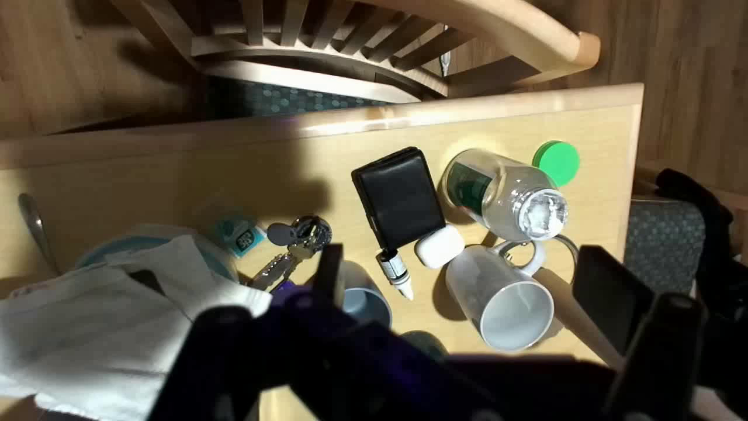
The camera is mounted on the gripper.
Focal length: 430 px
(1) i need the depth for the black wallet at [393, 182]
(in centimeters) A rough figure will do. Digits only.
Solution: 50
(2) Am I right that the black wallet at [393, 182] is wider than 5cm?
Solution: Yes
